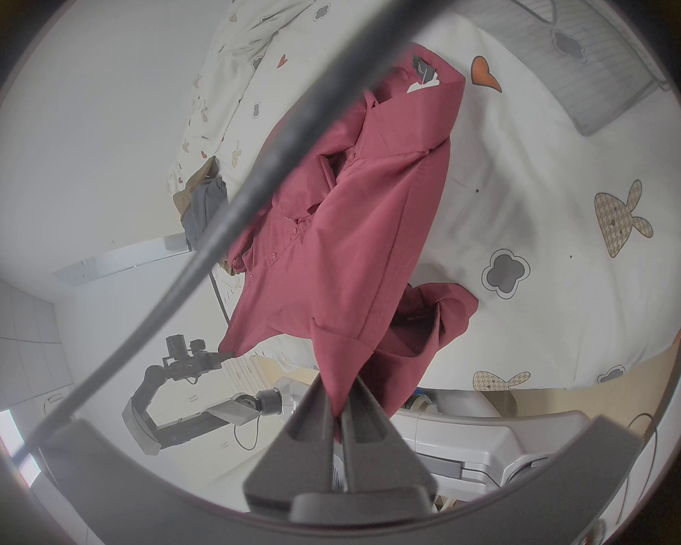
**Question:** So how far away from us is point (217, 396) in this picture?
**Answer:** It's about 1991 mm away.

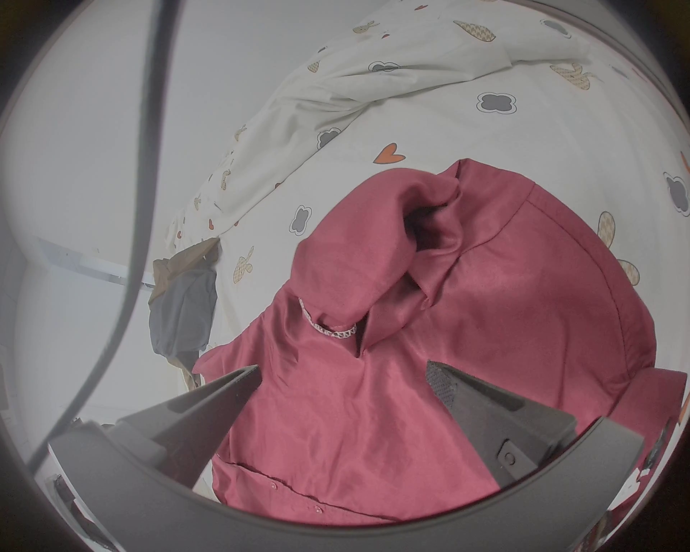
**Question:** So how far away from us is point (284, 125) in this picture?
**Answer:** It's about 257 mm away.

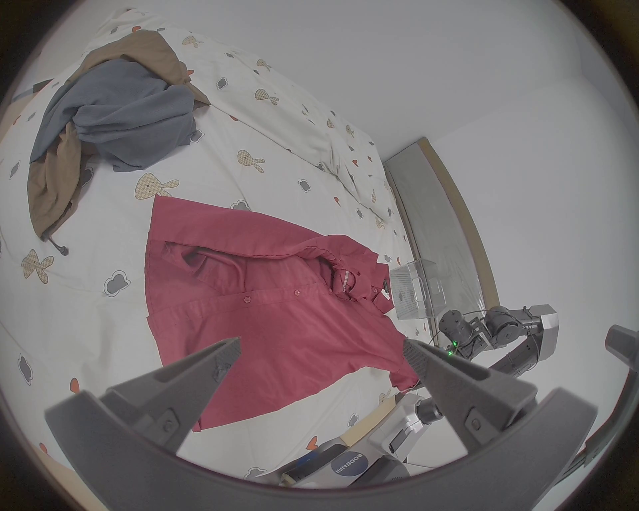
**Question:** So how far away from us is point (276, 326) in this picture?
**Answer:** It's about 304 mm away.

